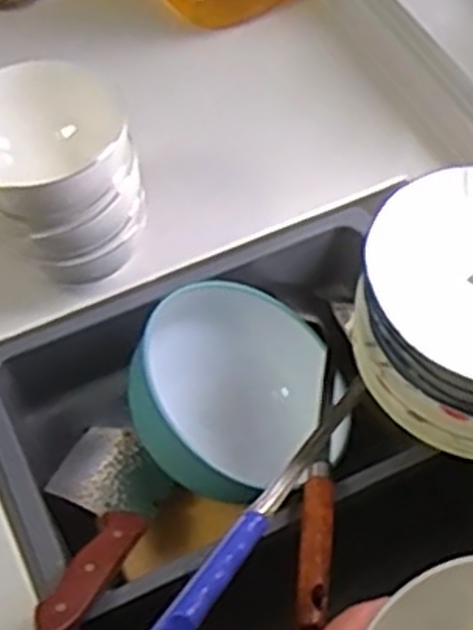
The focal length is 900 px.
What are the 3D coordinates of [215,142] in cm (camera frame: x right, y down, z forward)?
(-2.5, -20.5, 108.7)

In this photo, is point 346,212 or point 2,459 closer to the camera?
point 2,459

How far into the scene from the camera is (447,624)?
0.554m

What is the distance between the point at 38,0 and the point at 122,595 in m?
0.676

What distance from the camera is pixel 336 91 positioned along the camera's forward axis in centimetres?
107.3

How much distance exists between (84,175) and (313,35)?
18.90 inches

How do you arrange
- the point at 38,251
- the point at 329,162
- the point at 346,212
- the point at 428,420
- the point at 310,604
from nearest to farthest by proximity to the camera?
the point at 310,604 < the point at 428,420 < the point at 38,251 < the point at 346,212 < the point at 329,162

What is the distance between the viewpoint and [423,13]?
101.9 centimetres

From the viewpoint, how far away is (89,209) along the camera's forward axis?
0.674 metres

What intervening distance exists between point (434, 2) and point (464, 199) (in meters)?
0.419

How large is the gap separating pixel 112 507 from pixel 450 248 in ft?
1.066

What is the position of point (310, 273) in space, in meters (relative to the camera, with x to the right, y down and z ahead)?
(0.069, -0.039, 0.847)

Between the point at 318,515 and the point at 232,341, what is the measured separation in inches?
7.77

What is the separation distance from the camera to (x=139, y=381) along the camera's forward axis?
68.4cm

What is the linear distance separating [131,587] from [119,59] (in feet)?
1.943

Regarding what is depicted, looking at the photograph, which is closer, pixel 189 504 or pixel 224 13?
pixel 189 504

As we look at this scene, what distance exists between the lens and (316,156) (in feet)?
3.666

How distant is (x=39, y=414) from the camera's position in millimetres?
811

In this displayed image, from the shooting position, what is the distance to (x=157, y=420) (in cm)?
67.3

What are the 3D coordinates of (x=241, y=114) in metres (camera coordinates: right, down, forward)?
(0.007, -0.235, 1.075)

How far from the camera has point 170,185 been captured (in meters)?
0.938

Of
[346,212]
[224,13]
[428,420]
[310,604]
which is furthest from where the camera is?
[224,13]

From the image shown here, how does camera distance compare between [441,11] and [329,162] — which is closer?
[441,11]
